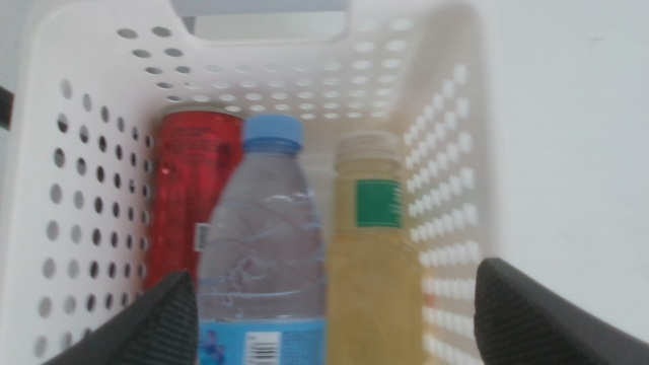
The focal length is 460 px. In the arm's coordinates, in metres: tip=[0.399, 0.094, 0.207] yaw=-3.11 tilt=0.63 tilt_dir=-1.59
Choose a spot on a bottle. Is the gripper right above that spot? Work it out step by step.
Bottle: pixel (262, 278)
Going straight down, the gripper lands at: (329, 305)
Error right in the image: about -0.031 m
Error up in the image: about 0.012 m
Image right, in the arm's axes = (cos(yaw), sin(yaw)) = (cos(-3.11), sin(-3.11)) = (-1.000, -0.032)
Image up, in the arm's axes = (-sin(yaw), cos(yaw)) = (0.032, -1.000)
Move = error right * image right + error up * image up = -0.031 * (-1.000, -0.032) + 0.012 * (0.032, -1.000) = (0.031, -0.011) m
Target = tip + move = (0.399, 0.094) + (0.031, -0.011) = (0.430, 0.083) m
Distance to move = sqrt(0.031^2 + (-0.011)^2) = 0.033 m
Lined up (within 0.02 m)? 0.033 >= 0.02, so no
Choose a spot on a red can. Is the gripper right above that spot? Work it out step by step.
Red can: pixel (199, 152)
Going straight down, the gripper lands at: (329, 305)
Error right in the image: about -0.073 m
Error up in the image: about 0.088 m
Image right, in the arm's axes = (cos(yaw), sin(yaw)) = (cos(-3.11), sin(-3.11)) = (-1.000, -0.032)
Image up, in the arm's axes = (-sin(yaw), cos(yaw)) = (0.032, -1.000)
Move = error right * image right + error up * image up = -0.073 * (-1.000, -0.032) + 0.088 * (0.032, -1.000) = (0.076, -0.086) m
Target = tip + move = (0.399, 0.094) + (0.076, -0.086) = (0.475, 0.008) m
Distance to move = sqrt(0.076^2 + (-0.086)^2) = 0.115 m
Lined up (within 0.02 m)? 0.115 >= 0.02, so no
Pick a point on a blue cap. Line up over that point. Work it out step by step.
Blue cap: pixel (265, 126)
Going straight down, the gripper lands at: (329, 305)
Error right in the image: about -0.031 m
Error up in the image: about 0.090 m
Image right, in the arm's axes = (cos(yaw), sin(yaw)) = (cos(-3.11), sin(-3.11)) = (-1.000, -0.032)
Image up, in the arm's axes = (-sin(yaw), cos(yaw)) = (0.032, -1.000)
Move = error right * image right + error up * image up = -0.031 * (-1.000, -0.032) + 0.090 * (0.032, -1.000) = (0.034, -0.089) m
Target = tip + move = (0.399, 0.094) + (0.034, -0.089) = (0.433, 0.005) m
Distance to move = sqrt(0.034^2 + (-0.089)^2) = 0.095 m
Lined up already (within 0.02 m)? 0.095 >= 0.02, so no
